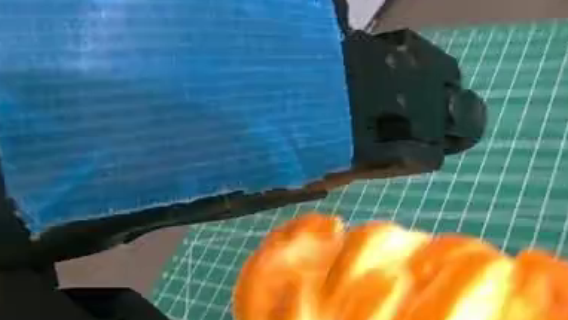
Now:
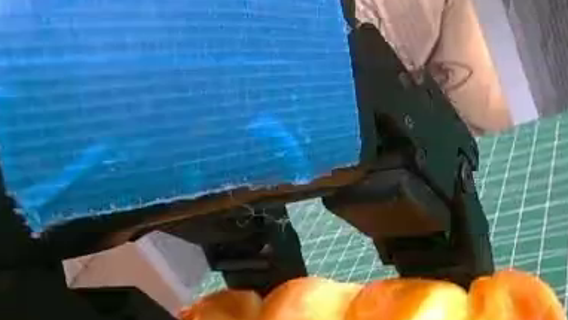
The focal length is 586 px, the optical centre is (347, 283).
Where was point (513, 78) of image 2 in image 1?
out of view
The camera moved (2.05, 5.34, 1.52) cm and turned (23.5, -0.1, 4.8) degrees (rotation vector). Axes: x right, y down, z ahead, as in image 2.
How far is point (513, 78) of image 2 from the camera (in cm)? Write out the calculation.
In image 1: out of view, so can't triangulate
Depth ≈ 114.1 cm
